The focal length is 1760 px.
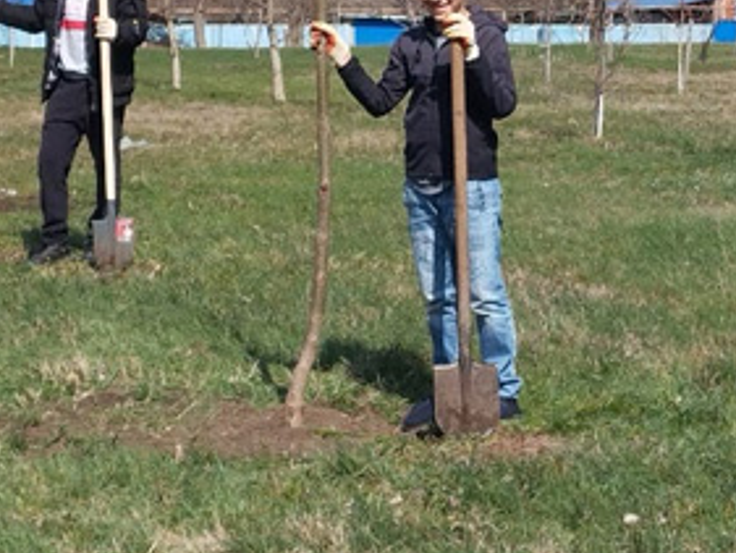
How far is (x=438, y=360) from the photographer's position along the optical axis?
6.55 meters

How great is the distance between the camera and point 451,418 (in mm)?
6146

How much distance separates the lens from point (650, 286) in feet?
30.2

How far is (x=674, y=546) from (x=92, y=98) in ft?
19.3

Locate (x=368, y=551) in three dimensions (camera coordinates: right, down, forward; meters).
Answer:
(0.00, 0.76, 4.91)

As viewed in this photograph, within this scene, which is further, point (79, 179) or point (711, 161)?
point (711, 161)

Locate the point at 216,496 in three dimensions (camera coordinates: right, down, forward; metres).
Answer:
(-0.46, 0.66, 5.43)

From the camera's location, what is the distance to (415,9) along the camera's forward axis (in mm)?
22819

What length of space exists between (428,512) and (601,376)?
187 cm

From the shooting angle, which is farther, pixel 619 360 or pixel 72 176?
pixel 72 176

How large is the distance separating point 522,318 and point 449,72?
7.36ft

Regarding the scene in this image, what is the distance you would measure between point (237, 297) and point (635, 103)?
22402mm

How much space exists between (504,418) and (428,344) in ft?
4.46

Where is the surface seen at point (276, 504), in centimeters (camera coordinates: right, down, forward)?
(-27, 68, 535)

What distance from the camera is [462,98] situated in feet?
19.2

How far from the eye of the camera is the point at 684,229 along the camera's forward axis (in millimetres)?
11551

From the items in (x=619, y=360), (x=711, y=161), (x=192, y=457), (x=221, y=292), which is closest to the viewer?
(x=192, y=457)

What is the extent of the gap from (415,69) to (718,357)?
1.94 metres

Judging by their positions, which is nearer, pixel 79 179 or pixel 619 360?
pixel 619 360

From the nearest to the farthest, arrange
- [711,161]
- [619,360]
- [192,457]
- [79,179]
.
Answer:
[192,457], [619,360], [79,179], [711,161]

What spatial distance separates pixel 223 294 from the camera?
8.83 meters

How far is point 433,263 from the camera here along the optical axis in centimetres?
644

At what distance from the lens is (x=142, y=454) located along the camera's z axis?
5.96m
